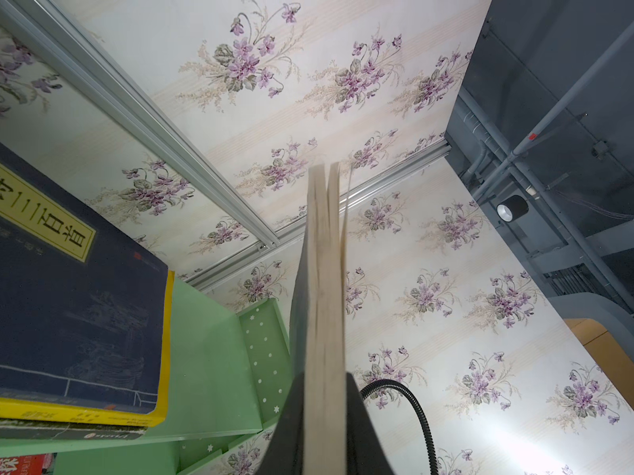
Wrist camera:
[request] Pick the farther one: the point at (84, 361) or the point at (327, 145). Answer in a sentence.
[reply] Depth comparison of the point at (84, 361) and the point at (327, 145): the farther is the point at (327, 145).
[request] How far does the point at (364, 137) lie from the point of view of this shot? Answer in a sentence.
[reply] The point at (364, 137) has a depth from the camera of 58.9 cm.
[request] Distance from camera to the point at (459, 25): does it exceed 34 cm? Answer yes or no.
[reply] Yes.
